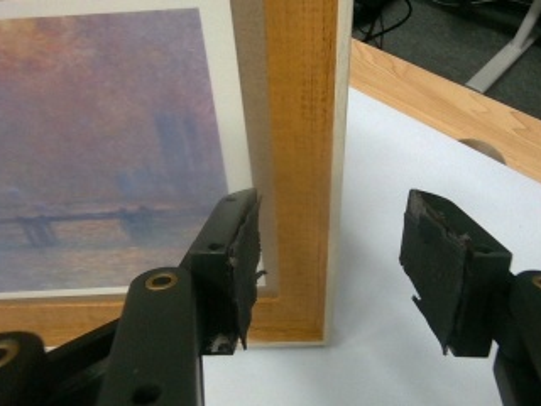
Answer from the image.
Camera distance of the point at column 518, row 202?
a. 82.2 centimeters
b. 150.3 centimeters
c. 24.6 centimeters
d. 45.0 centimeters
c.
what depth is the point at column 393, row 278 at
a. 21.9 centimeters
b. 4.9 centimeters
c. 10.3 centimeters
a.
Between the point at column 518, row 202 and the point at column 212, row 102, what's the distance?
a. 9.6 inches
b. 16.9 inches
a.
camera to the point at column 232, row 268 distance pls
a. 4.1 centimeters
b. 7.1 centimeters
b.
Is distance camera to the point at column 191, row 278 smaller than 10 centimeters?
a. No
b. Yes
b.
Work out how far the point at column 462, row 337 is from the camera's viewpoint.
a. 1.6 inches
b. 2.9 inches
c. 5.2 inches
b.
